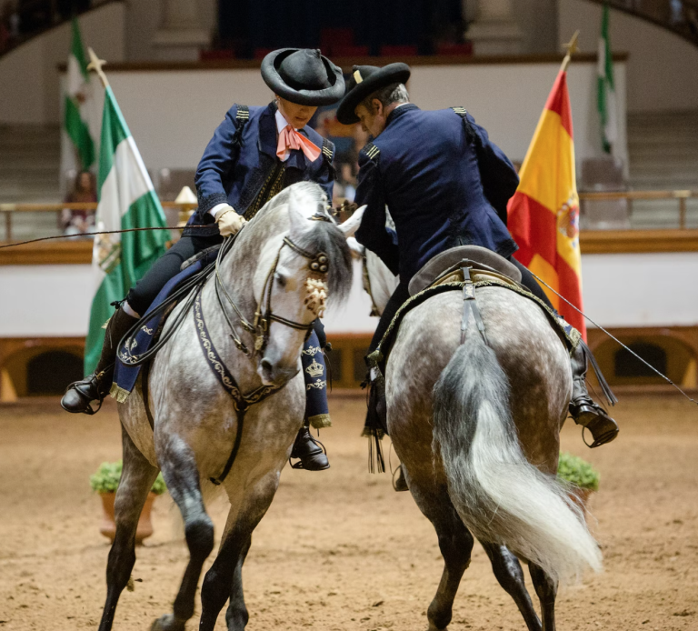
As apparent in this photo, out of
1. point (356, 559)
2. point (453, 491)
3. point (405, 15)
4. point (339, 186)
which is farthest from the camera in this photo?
point (405, 15)

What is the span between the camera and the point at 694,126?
35.1 m

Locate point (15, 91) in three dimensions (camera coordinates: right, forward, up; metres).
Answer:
(-6.55, 35.84, 4.40)

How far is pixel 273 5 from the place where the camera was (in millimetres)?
37812

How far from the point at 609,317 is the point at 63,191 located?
10.9 m

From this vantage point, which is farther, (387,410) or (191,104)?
(191,104)

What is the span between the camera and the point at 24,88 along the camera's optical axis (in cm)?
3587

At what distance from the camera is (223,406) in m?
7.02

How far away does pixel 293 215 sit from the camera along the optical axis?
6.45 m

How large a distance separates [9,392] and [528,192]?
13.4 m

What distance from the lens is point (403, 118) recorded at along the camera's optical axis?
8031 mm

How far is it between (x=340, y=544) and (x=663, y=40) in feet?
81.7

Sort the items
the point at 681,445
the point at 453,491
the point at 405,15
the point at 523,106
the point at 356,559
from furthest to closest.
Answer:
the point at 405,15 → the point at 523,106 → the point at 681,445 → the point at 356,559 → the point at 453,491

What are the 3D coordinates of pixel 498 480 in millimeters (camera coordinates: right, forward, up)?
(505, 6160, -557)

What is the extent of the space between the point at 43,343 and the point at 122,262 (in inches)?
403

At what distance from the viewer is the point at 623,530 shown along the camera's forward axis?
43.1 ft

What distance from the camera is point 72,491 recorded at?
16.5 m

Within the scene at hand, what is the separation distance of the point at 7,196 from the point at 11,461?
14.4m

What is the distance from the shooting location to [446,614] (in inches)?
326

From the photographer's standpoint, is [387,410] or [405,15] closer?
[387,410]

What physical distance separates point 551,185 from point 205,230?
5620mm

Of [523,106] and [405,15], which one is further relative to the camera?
[405,15]

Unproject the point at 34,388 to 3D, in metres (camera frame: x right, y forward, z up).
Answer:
(-4.69, 27.19, -1.09)
